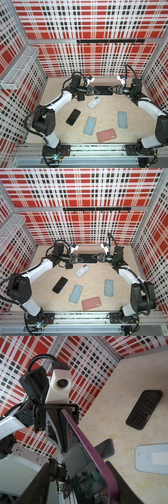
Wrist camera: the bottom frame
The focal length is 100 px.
Operator: whats the distance to the purple case @ (96, 454) from the gripper fingers
Measure in centimeters. Tell me briefly.
Robot: The purple case @ (96, 454) is located 2.7 cm from the end effector's fingertips.
